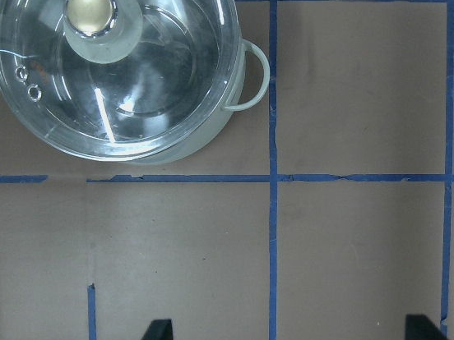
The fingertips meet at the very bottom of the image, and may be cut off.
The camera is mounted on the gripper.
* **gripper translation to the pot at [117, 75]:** 16.4 cm to the left, 14.8 cm up and 26.6 cm forward.
